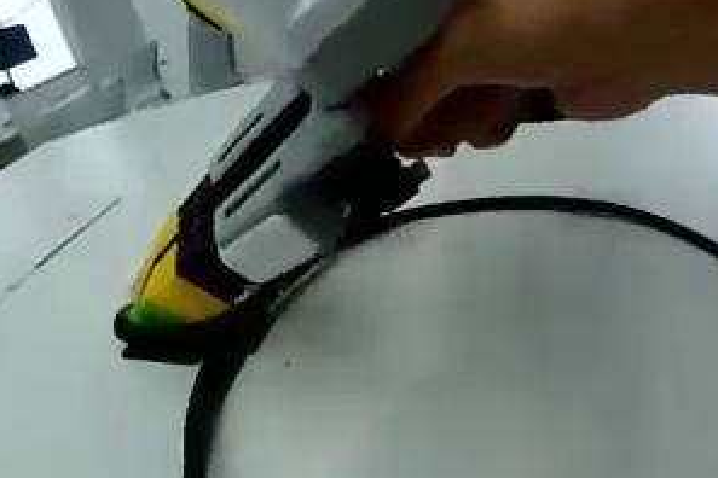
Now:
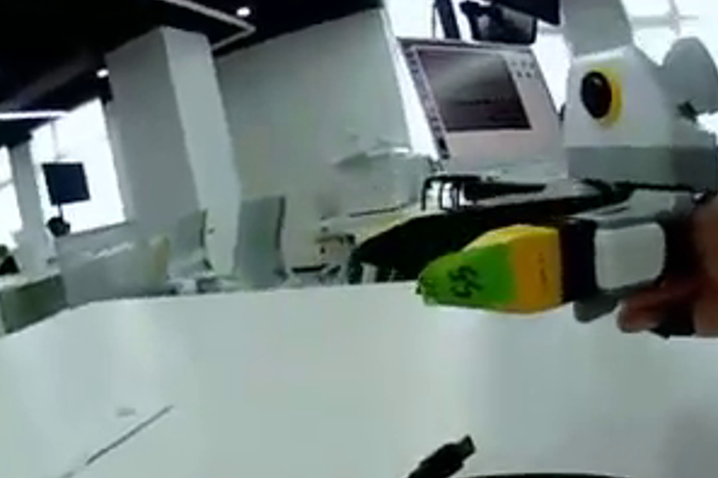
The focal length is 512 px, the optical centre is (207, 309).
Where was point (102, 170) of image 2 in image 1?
[45, 26]
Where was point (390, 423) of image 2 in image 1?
hidden
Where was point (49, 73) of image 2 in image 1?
out of view
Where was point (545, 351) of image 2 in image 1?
hidden
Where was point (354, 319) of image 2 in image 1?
hidden
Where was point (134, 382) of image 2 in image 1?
[84, 191]
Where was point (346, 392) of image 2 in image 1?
hidden
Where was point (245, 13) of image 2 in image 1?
out of view
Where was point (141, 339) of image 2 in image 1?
[92, 156]
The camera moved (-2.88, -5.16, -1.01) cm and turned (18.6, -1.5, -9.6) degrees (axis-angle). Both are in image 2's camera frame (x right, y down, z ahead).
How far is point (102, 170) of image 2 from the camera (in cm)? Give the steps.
Same point in image 1: (45, 26)
Lens distortion: too large to triangulate
Depth by eye ≈ 550.6 cm
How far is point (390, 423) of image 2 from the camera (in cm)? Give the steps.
Same point in image 1: hidden, so can't triangulate
Depth by eye ≈ 34.8 cm
